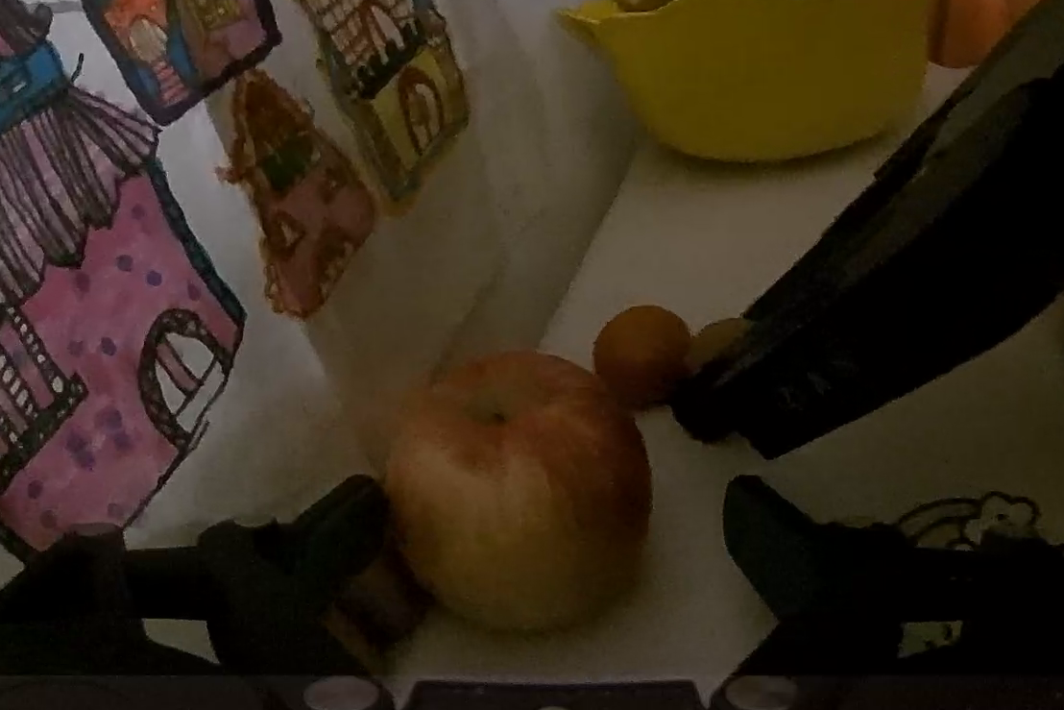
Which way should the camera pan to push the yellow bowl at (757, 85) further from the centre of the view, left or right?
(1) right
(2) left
2
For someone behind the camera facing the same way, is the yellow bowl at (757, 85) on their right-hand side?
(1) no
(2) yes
2
